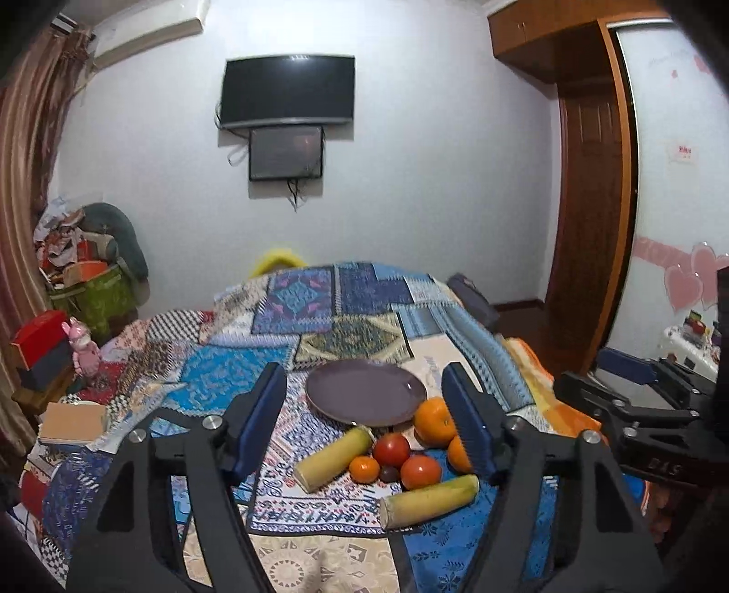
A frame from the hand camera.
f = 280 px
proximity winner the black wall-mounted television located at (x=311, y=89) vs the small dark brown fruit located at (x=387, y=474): small dark brown fruit
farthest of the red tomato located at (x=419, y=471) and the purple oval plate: purple oval plate
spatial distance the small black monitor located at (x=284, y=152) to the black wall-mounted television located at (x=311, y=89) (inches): 15
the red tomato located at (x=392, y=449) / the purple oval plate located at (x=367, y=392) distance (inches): 6
